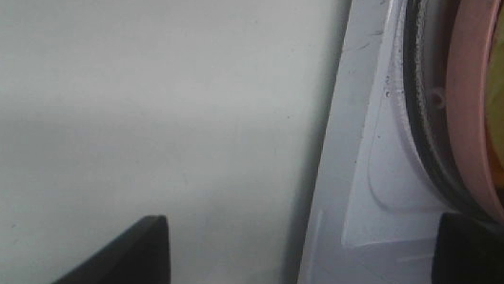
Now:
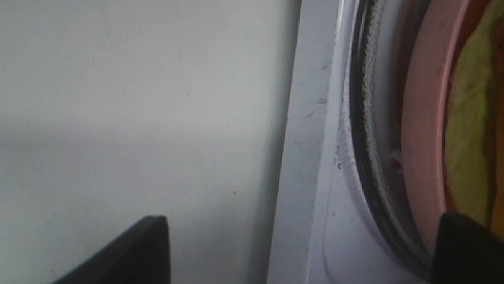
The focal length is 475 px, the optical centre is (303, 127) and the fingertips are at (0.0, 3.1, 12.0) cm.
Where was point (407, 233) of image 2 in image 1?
[443, 164]
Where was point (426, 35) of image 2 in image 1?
out of view
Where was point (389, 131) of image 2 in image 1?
[433, 69]
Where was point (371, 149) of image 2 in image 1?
[418, 80]
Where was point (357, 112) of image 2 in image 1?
[410, 44]
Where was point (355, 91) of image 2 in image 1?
[410, 24]
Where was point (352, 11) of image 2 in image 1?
out of view
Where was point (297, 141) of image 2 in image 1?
[351, 70]
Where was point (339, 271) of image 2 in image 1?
[380, 188]
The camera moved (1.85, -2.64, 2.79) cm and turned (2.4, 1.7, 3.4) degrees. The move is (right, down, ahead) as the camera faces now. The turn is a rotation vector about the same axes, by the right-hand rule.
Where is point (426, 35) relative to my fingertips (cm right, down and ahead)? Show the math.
Same point in image 1: out of view, so can't triangulate
Estimated depth ≈ 19.7 cm
Right of the camera = (x - centre x) × depth / focal length = (426 - 303) × 19.7 / 475 = 5.1 cm
Down from the camera = (y - centre y) × depth / focal length = (35 - 127) × 19.7 / 475 = -3.8 cm
Offset = (right, down, depth) - fingertips = (5.1, -3.8, 19.7) - (0.0, 3.1, 12.0) = (5.1, -6.9, 7.7) cm
Would closing now pinch that exact spot? no
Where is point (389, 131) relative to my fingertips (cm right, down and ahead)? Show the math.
Same point in image 1: (433, 69)
Lens distortion: small
With the camera's turn undone = (433, 69) rotated by (-2.4, -1.7, -3.4) degrees = (414, 82)
Parallax in y = 82 - 131 = -49 px
Pixels from centre = 82 - 127 = -45 px
Depth = (focal length × move down - pixels from centre × move ahead) / parallax = (475 × (-2.64) - (-45) × 2.79) / (-49) = (-1254 - (-125.55)) / (-49) = -1128.45 / (-49) = 23.0 cm
Right of the camera = (x - centre x) × depth / focal length = (389 - 303) × 23.0 / 475 = 4.2 cm
Down from the camera = (y - centre y) × depth / focal length = (131 - 127) × 23.0 / 475 = 0.2 cm
Offset = (right, down, depth) - fingertips = (4.2, 0.2, 23.0) - (0.0, 3.1, 12.0) = (4.2, -2.9, 11.0) cm
Would closing now pinch that exact spot? no
